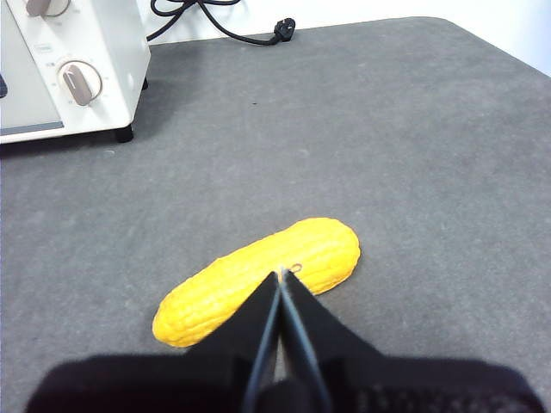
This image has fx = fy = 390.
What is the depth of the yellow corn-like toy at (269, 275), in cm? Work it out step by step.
Physical span ≈ 13.4 cm
Edge pixels: (152, 329), (356, 236)
Span in the image = sqrt((356 - 152)^2 + (329 - 236)^2) = 224 px
Depth = focal length * physical span / span in the image = 390 * 13.4 / 224 = 23.3 cm
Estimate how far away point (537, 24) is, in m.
0.78
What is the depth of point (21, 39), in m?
0.33
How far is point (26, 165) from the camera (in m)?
0.40
